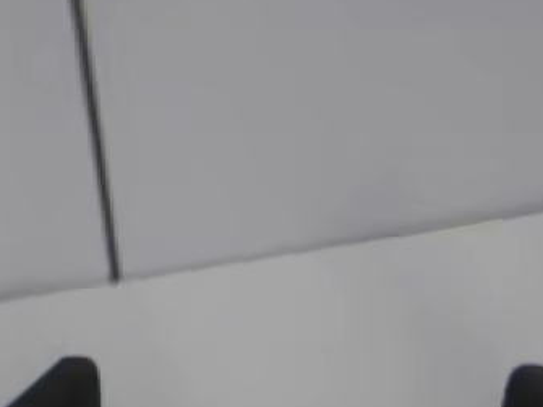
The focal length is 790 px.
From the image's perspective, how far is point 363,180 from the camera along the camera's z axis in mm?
569

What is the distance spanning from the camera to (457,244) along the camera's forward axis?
591 millimetres

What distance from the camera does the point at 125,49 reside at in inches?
17.79

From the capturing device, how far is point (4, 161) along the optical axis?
0.477 meters

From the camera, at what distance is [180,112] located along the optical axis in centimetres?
48.8

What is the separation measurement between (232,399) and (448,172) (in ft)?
0.781

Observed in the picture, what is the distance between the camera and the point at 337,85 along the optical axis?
510mm

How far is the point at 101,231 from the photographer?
0.528 m

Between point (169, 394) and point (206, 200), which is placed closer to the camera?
point (169, 394)

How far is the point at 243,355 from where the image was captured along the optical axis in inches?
19.60

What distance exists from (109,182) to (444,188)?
0.824 feet

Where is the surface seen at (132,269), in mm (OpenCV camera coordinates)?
(-96, 46, 555)

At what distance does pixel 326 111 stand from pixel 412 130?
0.232ft

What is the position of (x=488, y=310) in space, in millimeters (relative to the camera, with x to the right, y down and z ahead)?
(147, 72, 537)

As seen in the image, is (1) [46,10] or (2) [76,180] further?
(2) [76,180]

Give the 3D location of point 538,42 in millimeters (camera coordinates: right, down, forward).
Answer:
(182, -109, 536)

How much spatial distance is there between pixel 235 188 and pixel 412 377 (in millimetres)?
168

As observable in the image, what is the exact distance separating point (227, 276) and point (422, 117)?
0.174 meters

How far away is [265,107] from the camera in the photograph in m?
0.504

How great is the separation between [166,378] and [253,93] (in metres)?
0.181

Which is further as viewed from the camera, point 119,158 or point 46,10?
point 119,158
